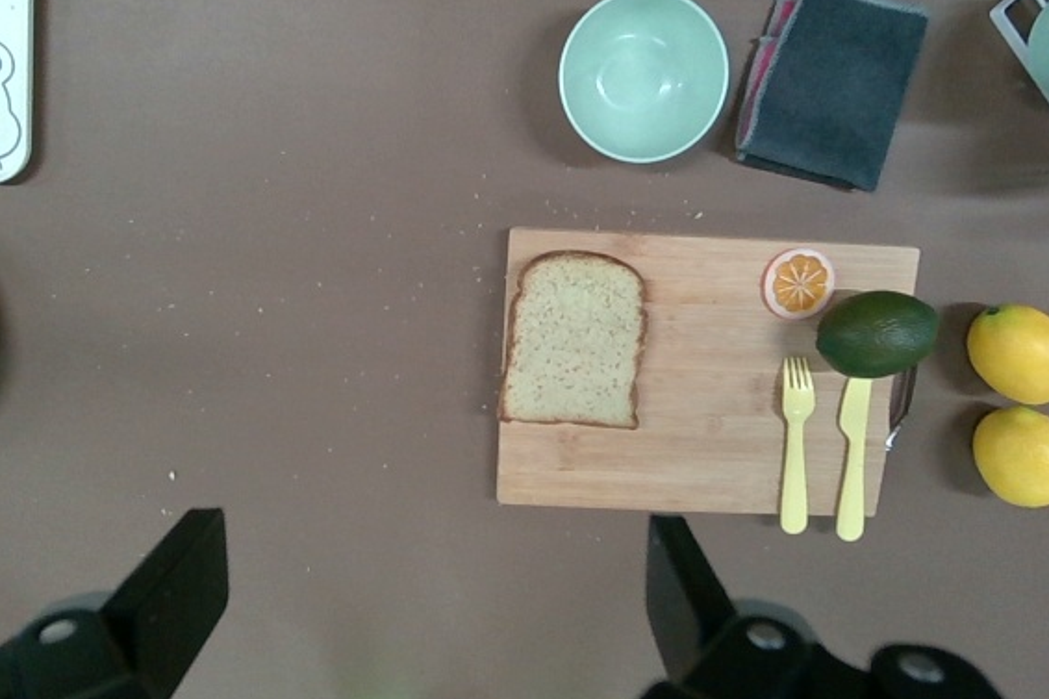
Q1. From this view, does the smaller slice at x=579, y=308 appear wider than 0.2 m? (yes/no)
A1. no

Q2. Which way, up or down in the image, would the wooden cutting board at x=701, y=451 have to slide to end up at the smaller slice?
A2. up

